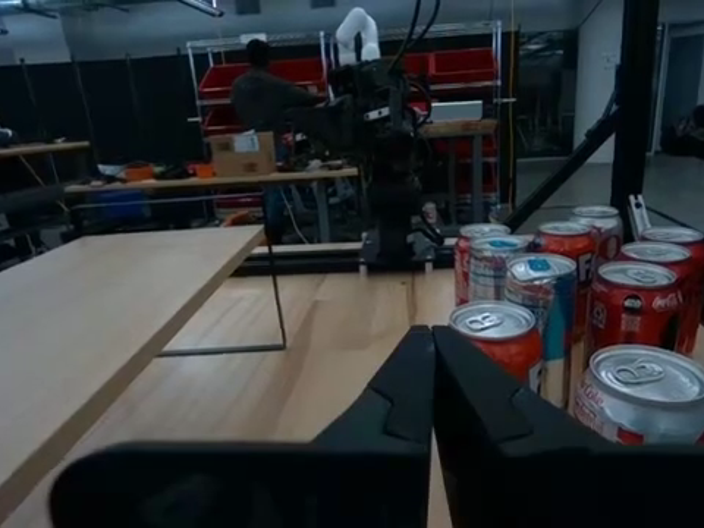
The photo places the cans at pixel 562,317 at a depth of 35 cm.
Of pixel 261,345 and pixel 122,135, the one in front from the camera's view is pixel 261,345.
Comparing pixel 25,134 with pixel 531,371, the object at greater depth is pixel 25,134.
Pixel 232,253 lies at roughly 42 cm from the camera.
